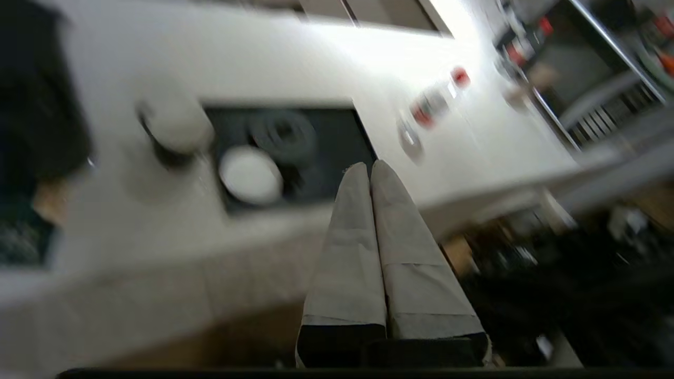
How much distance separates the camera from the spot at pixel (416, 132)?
86.7 centimetres.
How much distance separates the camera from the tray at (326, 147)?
78.2 centimetres.
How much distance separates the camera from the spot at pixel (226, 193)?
61.5 centimetres.
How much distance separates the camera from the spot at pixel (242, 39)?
82.9 centimetres.
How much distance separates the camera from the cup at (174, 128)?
53.7 centimetres.
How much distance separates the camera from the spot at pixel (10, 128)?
37.4 centimetres.
